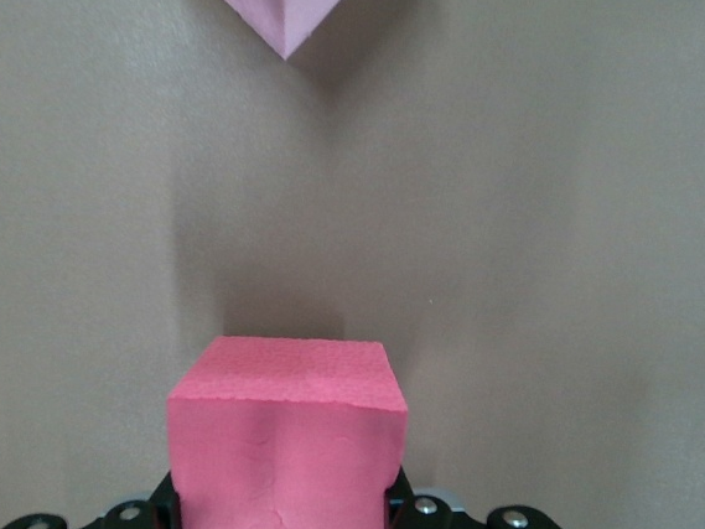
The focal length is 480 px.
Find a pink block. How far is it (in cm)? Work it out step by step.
Pixel: (286, 428)
Edges: (171, 459), (400, 459)
Apparent span = 400 − 171 = 229 px
Physical span ≈ 5.6 cm
Distance from the camera = focal length × physical span ÷ apparent span = 480 × 5.6 ÷ 229 = 11.7 cm
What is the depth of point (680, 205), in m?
0.182
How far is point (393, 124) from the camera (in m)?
0.171
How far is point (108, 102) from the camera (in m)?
0.164
